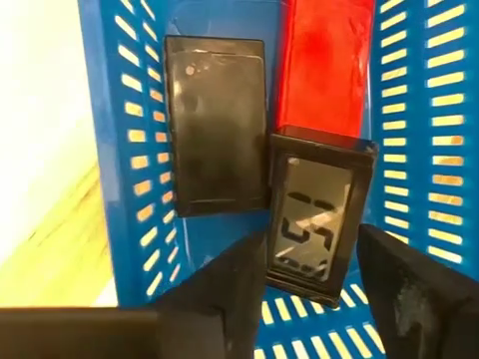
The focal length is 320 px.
> image from the wrist: is it up or down to get on the red block at [320, 61]
a. up
b. down
a
> How much farther forward along the gripper's axis is the red block at [320, 61] than the fingertips?
a. 9 centimeters
b. 2 centimeters
c. 1 centimeter
d. 5 centimeters
b
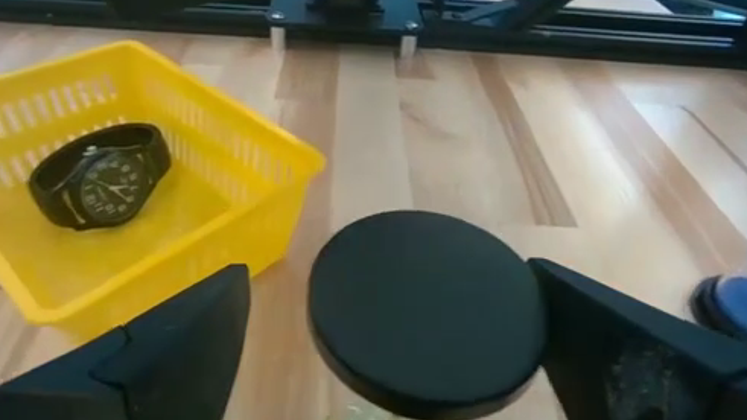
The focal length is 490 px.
> How much farther forward along the gripper's axis is the black wristwatch at [102, 175] than the fingertips?
a. 7 centimeters
b. 12 centimeters
b
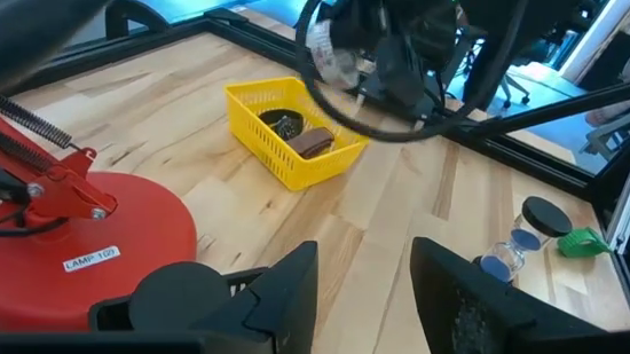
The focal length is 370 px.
> How much farther forward along the gripper's axis is the yellow tray at [292, 128] than the fingertips?
a. 92 centimeters
b. 58 centimeters
c. 37 centimeters
d. 147 centimeters
c
